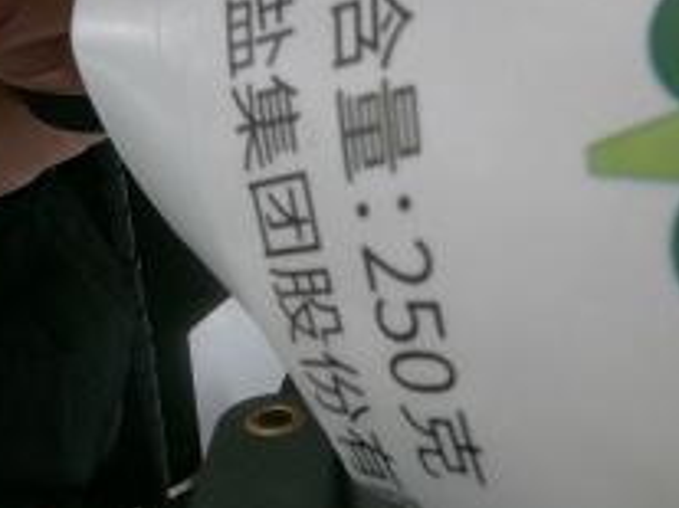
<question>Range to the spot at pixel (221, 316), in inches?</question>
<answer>17.0in.</answer>
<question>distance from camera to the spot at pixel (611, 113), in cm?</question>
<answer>4.7cm.</answer>
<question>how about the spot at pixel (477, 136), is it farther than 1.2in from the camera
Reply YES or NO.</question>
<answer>YES.</answer>
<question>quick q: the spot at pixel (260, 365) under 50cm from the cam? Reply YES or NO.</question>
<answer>YES.</answer>
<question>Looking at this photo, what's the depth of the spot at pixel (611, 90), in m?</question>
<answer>0.047m.</answer>
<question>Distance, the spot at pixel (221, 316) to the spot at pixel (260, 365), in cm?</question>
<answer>7.2cm.</answer>
